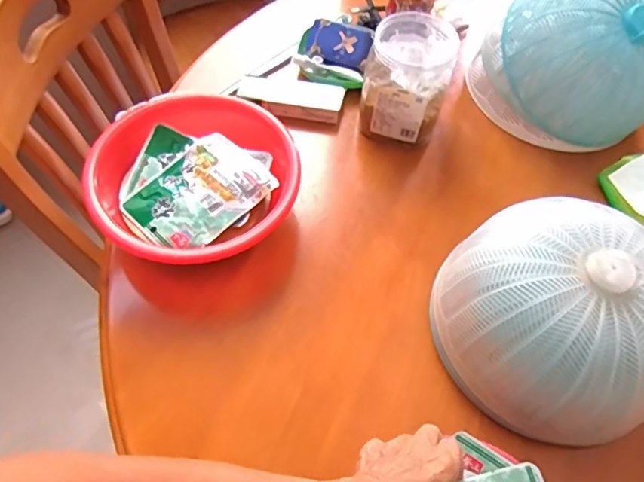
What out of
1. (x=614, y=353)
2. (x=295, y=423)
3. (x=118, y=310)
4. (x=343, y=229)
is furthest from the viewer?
(x=343, y=229)

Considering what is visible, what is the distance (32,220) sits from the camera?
0.623m

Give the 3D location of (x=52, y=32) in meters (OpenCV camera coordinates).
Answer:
(-0.344, -0.267, 0.675)

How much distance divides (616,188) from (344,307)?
367mm

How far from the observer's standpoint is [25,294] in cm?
135.8

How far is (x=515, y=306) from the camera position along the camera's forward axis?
46.9cm

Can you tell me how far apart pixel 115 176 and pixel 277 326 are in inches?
10.39

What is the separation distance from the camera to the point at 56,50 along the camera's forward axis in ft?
2.231

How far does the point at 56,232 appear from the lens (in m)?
0.642

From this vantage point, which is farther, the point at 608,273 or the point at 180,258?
the point at 180,258

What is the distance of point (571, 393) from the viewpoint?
45.2cm

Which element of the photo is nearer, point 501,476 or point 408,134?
point 501,476

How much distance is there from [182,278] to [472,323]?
1.045 ft

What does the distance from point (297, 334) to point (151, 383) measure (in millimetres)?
156

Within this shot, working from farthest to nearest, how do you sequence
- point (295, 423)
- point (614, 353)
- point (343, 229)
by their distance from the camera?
1. point (343, 229)
2. point (295, 423)
3. point (614, 353)

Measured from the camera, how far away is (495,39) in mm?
722

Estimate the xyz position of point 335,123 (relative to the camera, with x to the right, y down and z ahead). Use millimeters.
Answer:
(18, -164, 735)

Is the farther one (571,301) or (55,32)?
(55,32)

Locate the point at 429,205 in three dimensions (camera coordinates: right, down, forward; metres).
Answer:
(0.136, -0.045, 0.672)

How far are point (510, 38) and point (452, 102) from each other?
11.5cm

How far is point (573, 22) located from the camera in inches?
25.38

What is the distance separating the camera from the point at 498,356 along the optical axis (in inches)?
18.87

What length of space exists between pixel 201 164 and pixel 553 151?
478 mm
